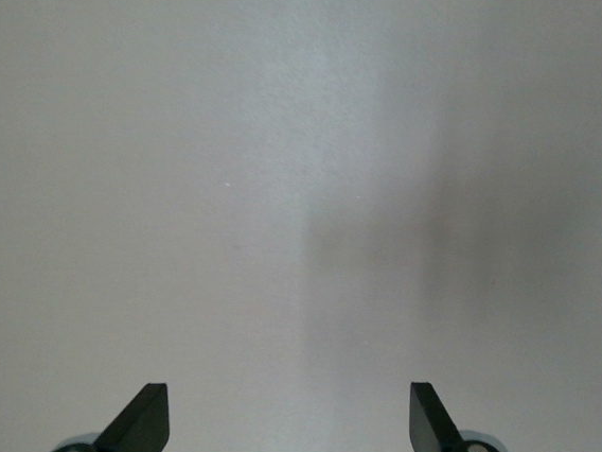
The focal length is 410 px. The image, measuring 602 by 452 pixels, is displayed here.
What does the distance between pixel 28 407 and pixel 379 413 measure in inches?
12.35

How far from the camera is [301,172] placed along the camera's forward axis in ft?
0.941

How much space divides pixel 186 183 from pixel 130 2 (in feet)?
0.419

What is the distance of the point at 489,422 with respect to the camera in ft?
0.959

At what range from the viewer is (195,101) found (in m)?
0.292

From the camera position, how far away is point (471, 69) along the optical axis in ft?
0.834

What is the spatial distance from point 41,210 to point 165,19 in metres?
0.178

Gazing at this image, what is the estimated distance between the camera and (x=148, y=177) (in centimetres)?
30.9

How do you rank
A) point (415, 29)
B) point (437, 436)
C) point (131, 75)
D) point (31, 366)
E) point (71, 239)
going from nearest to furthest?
point (437, 436)
point (415, 29)
point (131, 75)
point (71, 239)
point (31, 366)

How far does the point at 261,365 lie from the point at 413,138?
20.4 cm

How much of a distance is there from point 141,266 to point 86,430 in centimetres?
16.8

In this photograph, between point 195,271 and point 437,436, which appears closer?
point 437,436

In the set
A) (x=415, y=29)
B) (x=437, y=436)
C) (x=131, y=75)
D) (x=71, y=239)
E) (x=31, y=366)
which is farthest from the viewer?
(x=31, y=366)

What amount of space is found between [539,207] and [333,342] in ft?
0.558

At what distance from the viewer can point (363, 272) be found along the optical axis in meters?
0.291

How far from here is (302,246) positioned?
0.971 feet

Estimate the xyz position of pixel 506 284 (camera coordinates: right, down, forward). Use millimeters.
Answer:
(140, 40, 273)

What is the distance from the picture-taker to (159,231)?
0.316m

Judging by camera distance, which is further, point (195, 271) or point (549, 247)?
point (195, 271)

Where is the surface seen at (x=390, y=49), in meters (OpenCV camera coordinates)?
(0.057, -0.112, 0.261)

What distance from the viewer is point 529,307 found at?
0.893ft

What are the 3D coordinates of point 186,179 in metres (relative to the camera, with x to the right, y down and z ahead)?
(-0.084, -0.034, 0.304)

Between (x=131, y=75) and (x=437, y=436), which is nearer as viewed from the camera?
(x=437, y=436)
